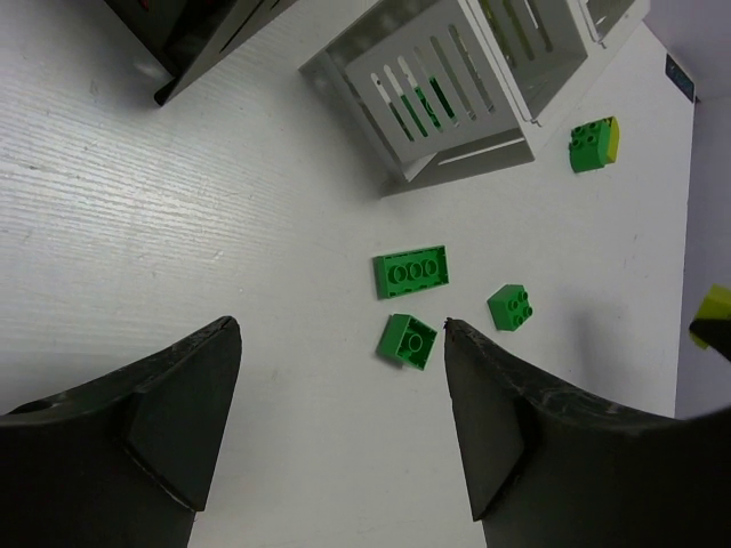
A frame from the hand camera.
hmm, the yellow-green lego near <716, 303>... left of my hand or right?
right
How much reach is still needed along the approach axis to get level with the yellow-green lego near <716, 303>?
roughly 5.5 in
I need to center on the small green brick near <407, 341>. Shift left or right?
right
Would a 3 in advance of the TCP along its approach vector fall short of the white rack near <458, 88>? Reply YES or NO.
YES
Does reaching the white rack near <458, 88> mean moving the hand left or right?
right
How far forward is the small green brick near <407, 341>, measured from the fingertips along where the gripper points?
roughly 3.6 in
